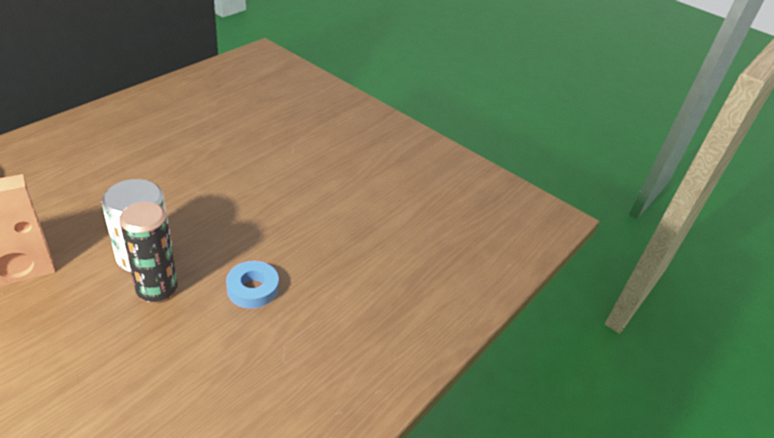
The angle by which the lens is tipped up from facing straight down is 48°.
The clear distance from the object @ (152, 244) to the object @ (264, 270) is 2.5 in.
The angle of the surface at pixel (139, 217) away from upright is 90°.
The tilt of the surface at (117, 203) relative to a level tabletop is 0°.
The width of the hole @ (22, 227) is 0.7 in.
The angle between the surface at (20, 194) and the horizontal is 90°.
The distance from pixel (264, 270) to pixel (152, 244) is 6.3 in.
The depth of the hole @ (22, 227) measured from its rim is 0.2 in.
